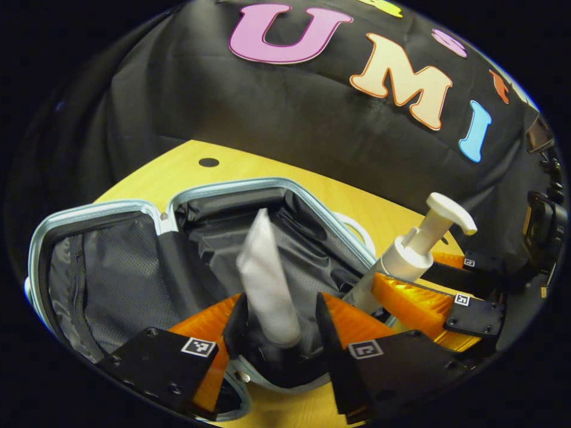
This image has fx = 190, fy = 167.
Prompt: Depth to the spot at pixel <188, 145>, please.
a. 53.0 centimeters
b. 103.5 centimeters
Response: a

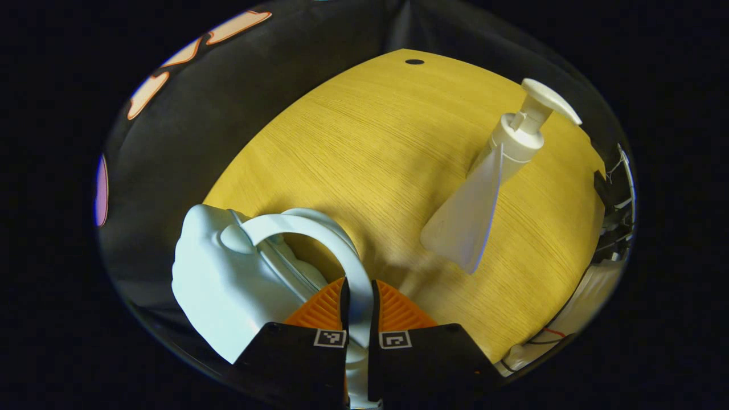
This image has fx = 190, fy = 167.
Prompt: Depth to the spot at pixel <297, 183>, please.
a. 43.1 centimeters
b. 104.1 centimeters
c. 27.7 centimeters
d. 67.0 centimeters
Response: c

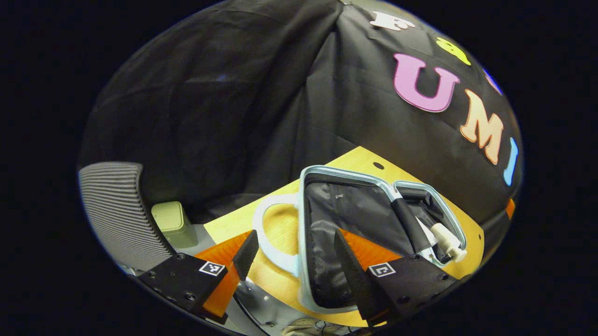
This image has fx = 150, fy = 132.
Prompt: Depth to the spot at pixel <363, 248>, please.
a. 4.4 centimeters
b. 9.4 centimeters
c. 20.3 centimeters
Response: b

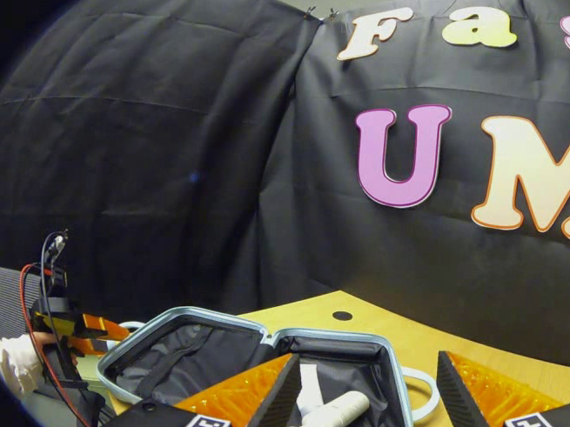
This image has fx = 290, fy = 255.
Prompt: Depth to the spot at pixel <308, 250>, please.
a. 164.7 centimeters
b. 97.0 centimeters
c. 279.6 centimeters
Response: b

